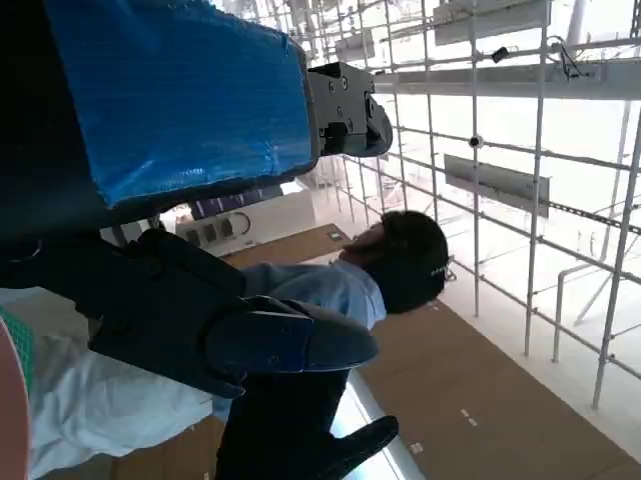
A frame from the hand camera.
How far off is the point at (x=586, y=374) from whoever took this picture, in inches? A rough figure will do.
100 inches
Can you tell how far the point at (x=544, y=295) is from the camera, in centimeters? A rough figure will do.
290 centimeters
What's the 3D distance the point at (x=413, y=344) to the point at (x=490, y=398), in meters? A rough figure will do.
0.64 meters
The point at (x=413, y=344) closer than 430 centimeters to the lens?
yes
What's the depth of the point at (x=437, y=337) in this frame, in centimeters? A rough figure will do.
298 centimeters
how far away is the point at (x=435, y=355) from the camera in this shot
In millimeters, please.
2834 millimeters
